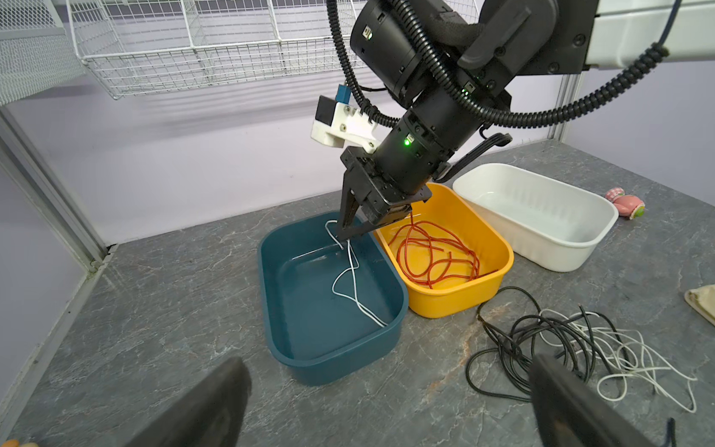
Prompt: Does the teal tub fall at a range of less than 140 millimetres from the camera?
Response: No

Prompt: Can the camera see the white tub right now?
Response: Yes

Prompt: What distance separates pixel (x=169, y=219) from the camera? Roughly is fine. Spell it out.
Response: Six hundred fifty-two millimetres

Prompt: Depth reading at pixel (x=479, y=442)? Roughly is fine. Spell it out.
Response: Two hundred seventy-eight millimetres

